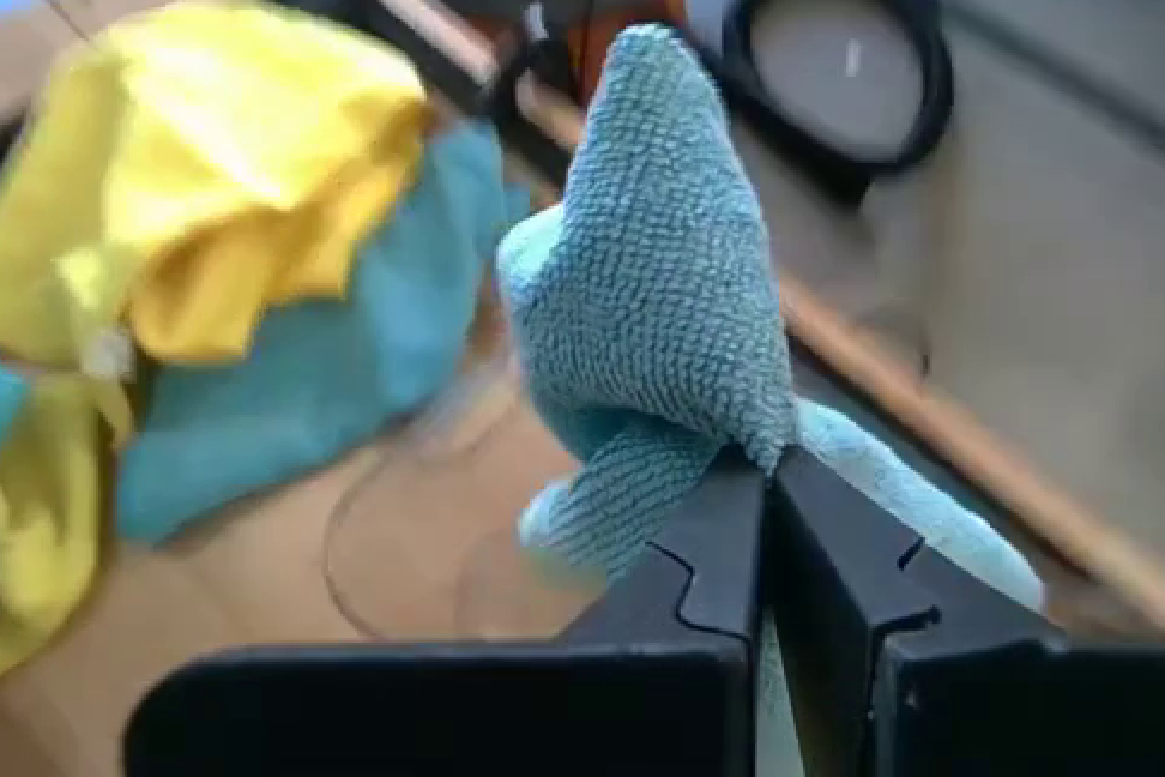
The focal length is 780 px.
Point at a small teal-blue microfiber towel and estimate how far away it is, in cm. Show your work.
Pixel: (255, 418)
Endpoints: (121, 530), (524, 190)
Size in the image = sqrt((524 - 121)^2 + (530 - 190)^2) = 527 px
Actual size: about 24.2 cm
Depth = focal length * actual size / size in the image = 780 * 24.2 / 527 = 35.8 cm
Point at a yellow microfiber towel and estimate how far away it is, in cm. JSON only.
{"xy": [212, 166], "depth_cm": 35.0}
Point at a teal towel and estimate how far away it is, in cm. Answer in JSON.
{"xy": [638, 269], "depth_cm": 11.1}
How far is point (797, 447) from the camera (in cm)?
10.5
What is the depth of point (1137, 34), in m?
1.69
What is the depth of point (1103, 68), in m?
1.64
